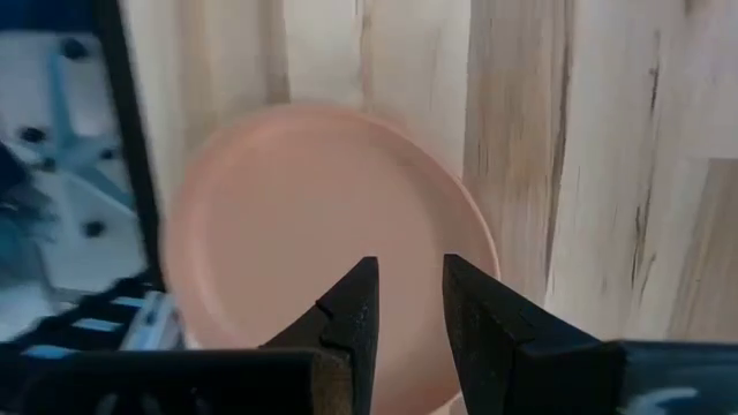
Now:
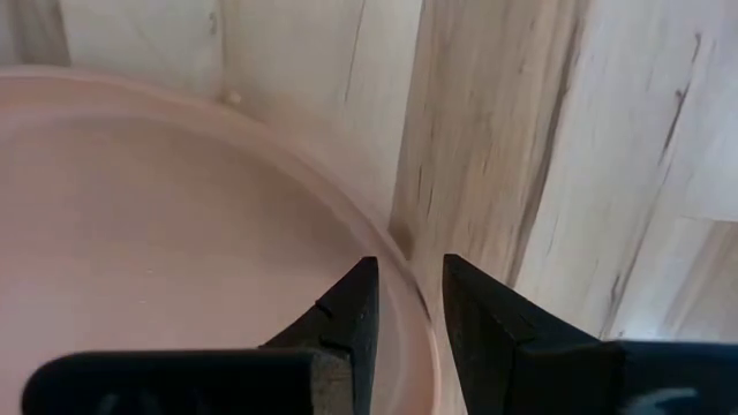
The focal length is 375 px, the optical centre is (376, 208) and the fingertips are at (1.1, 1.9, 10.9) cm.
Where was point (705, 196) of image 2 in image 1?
[697, 141]
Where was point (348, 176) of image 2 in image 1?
[435, 150]
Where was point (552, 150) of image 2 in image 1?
[566, 120]
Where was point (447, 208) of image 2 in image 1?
[499, 166]
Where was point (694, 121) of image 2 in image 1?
[670, 90]
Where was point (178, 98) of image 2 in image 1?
[342, 110]
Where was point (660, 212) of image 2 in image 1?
[661, 157]
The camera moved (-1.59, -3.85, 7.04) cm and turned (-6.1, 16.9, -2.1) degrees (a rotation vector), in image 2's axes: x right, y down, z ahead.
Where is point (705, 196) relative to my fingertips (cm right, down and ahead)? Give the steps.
Same point in image 1: (697, 141)
Lens distortion: small
With the camera's turn undone = (697, 141) rotated by (6.1, -16.9, 2.1) degrees = (547, 122)
Shift in x = 547 - 705 = -158 px
Pixels from centre = 547 - 376 = 171 px
Depth = (focal length * move right - pixels from centre * move ahead) / shift = (375 * (-1.59) - 171 * 7.04) / (-158) = (-596.25 - 1203.84) / (-158) = -1800.09 / (-158) = 11.4 cm
Right of the camera = (x - centre x) * depth / focal length = (705 - 376) * 11.4 / 375 = 10.0 cm
Down from the camera = (y - centre y) * depth / focal length = (196 - 208) * 11.4 / 375 = -0.4 cm
Offset = (right, down, depth) - fingertips = (10.0, -0.4, 11.4) - (1.1, 1.9, 10.9) = (8.9, -2.3, 0.5) cm
Would closing now pinch that exact spot? no
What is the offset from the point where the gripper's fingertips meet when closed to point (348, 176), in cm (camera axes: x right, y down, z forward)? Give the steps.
Same point in image 1: (435, 150)
Lens distortion: small
With the camera's turn undone = (435, 150) rotated by (6.1, -16.9, 2.1) degrees = (326, 108)
Shift in y = 108 - 176 = -68 px
Pixels from centre = 108 - 208 = -100 px
Depth = (focal length * move down - pixels from centre * move ahead) / shift = (375 * (-3.85) - (-100) * 7.04) / (-68) = (-1443.75 - (-704)) / (-68) = -739.75 / (-68) = 10.9 cm
Right of the camera = (x - centre x) * depth / focal length = (348 - 376) * 10.9 / 375 = -0.8 cm
Down from the camera = (y - centre y) * depth / focal length = (176 - 208) * 10.9 / 375 = -0.9 cm
Offset = (right, down, depth) - fingertips = (-0.8, -0.9, 10.9) - (1.1, 1.9, 10.9) = (-1.9, -2.8, 0.0) cm
Would closing now pinch that exact spot? no
